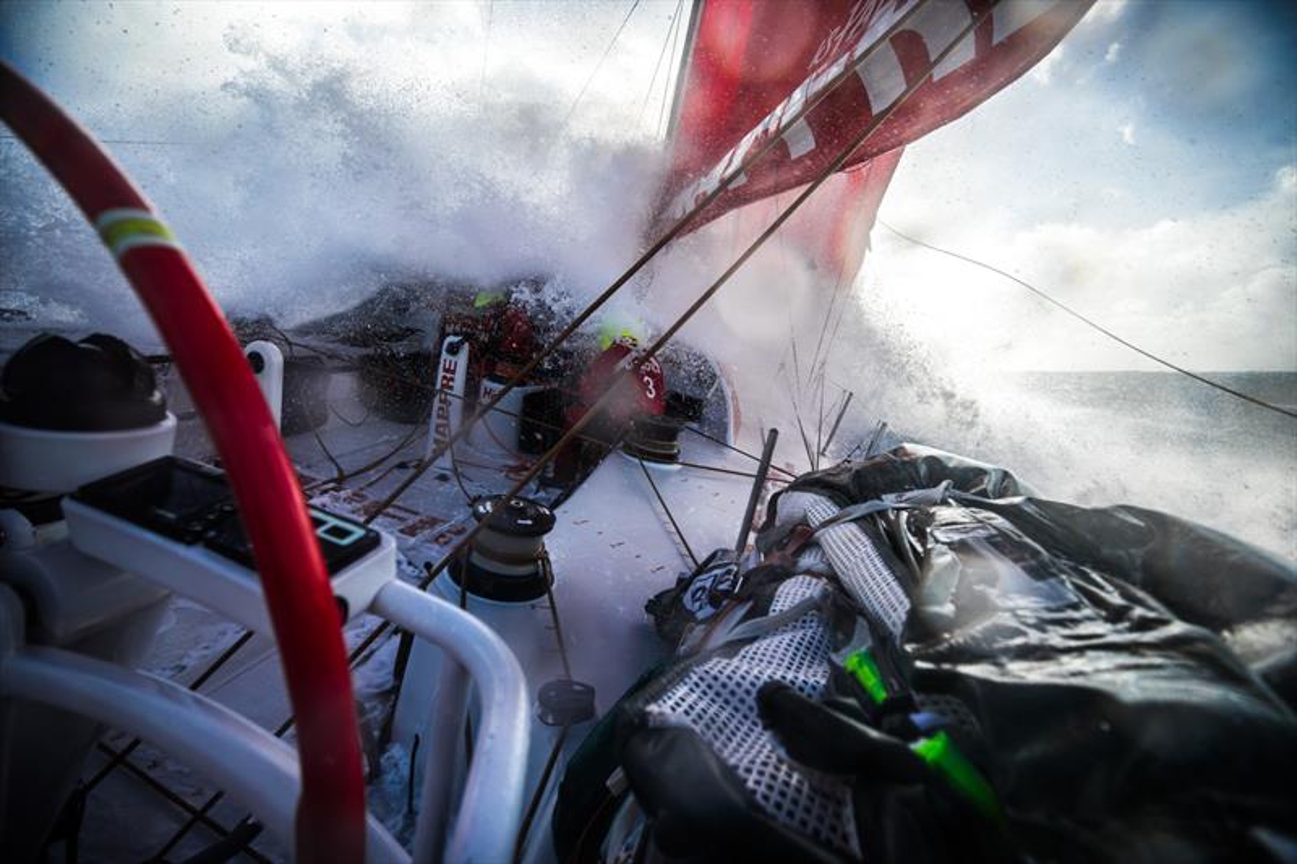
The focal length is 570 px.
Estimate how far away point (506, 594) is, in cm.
172.5
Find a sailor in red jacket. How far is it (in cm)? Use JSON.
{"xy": [628, 389], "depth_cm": 388.4}
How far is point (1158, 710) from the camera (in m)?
0.798
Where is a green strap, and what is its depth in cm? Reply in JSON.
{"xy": [958, 774], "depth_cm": 82.9}
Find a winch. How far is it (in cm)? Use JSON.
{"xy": [508, 551], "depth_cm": 170.8}
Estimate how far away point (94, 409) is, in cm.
84.6
